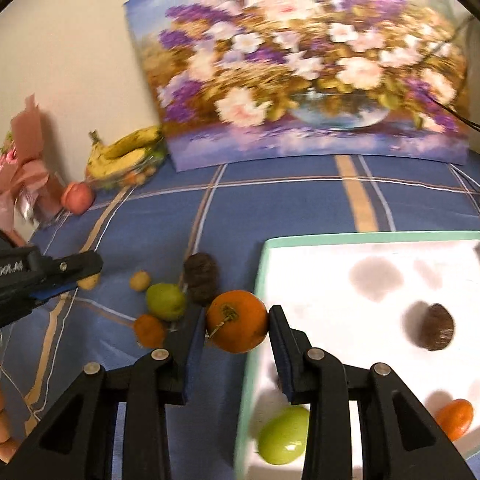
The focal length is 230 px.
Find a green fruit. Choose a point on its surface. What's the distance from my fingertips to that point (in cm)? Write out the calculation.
Where the fingertips would meet: pixel (236, 315), depth ≈ 12.9 cm
Green fruit: pixel (165, 301), depth ≈ 20.7 cm
Forward = object depth - fingertip depth = 20.7 - 12.9 = 7.8 cm
Right of the fingertips ≈ -6.7 cm
Down from the fingertips ≈ 1.0 cm
Total distance = √(forward² + right² + down²) = √(7.8² + (-6.7)² + 1.0²) = 10.3 cm
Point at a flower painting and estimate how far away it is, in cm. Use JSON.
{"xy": [309, 82], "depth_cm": 25.3}
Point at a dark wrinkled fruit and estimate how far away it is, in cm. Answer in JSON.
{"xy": [201, 278], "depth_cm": 22.3}
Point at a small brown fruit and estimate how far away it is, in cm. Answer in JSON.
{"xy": [140, 281], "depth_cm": 25.0}
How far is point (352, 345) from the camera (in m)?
0.16
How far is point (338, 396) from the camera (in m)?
0.05
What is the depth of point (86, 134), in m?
0.44
